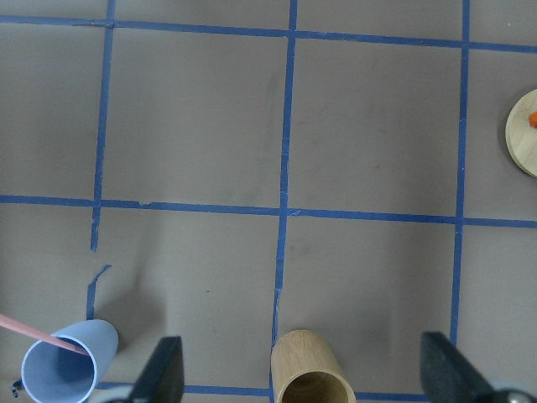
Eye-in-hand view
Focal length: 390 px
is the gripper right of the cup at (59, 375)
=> yes
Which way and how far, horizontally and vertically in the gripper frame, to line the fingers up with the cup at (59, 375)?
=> Shift 25.9 cm left and 17.6 cm down.
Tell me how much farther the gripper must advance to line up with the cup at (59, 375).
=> Looks like 27.3 cm.
